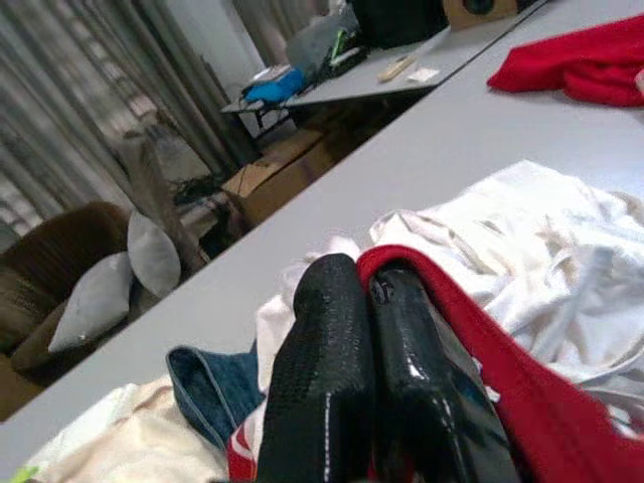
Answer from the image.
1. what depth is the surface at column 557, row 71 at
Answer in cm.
58.1 centimeters.
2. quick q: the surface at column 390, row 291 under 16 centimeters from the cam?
Yes.
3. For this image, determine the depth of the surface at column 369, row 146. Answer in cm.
79.5 centimeters.
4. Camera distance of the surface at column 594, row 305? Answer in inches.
8.3 inches.
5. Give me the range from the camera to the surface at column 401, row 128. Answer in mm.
791 millimeters.
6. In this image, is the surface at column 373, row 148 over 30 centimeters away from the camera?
Yes.
